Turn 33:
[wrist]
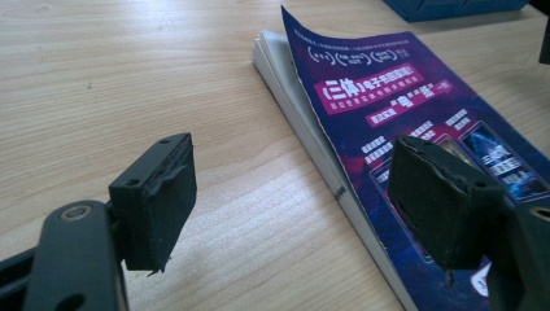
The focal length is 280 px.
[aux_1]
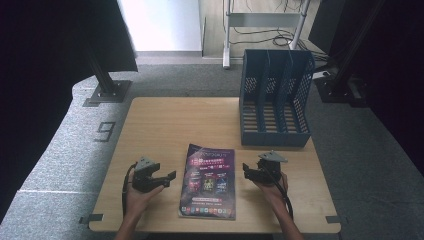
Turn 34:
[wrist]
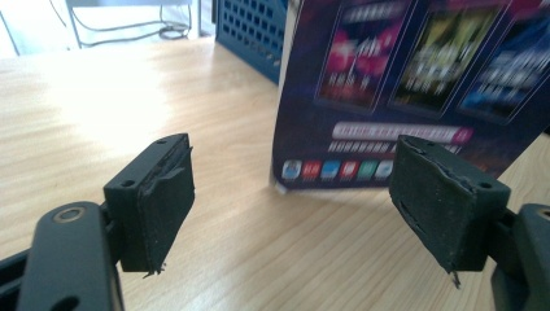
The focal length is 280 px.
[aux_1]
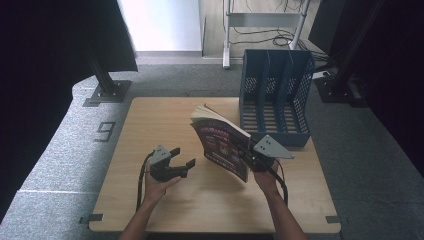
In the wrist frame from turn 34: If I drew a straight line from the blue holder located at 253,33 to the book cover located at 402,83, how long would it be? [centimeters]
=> 29 centimeters
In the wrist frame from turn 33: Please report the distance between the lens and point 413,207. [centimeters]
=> 9 centimeters
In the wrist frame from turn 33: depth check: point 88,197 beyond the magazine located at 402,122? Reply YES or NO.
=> NO
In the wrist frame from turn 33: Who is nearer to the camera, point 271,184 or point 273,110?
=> point 271,184
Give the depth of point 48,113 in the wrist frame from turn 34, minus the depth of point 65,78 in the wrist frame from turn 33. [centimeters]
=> 9 centimeters
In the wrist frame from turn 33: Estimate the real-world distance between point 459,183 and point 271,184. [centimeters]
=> 11 centimeters
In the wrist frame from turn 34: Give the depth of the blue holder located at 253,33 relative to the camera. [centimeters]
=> 40 centimeters
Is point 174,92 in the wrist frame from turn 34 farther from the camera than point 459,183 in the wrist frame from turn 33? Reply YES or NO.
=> YES
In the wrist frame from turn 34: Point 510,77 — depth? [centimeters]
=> 16 centimeters
